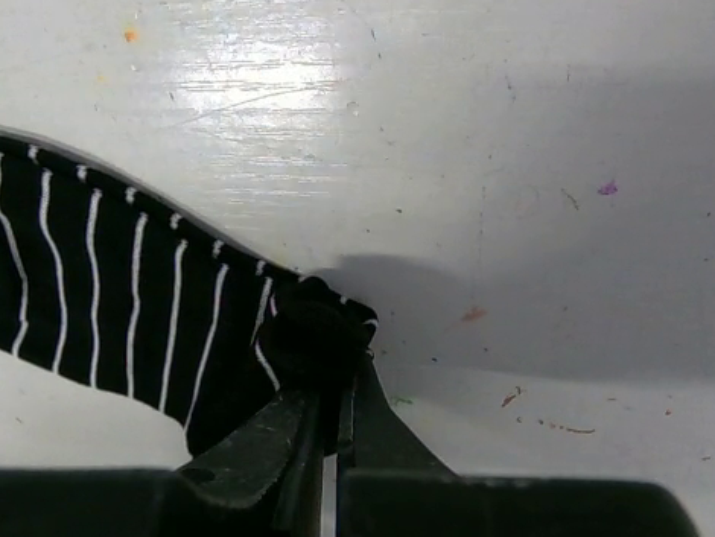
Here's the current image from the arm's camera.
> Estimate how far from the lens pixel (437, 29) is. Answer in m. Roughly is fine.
The camera is 0.10m from pixel (437, 29).
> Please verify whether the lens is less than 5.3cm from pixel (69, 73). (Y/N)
N.
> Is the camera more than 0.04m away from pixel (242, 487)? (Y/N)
Y.
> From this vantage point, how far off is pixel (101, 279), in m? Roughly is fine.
0.16m or so.
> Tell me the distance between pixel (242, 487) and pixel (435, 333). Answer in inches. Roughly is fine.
That's roughly 3in.
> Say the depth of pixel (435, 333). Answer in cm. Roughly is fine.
Around 14cm.
